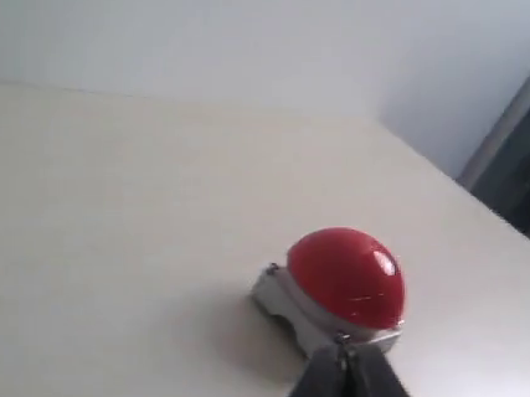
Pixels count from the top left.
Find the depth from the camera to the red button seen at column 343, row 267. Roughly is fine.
The red button seen at column 343, row 267 sits about 40 cm away.
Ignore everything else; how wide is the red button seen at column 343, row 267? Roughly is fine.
8 cm or so.
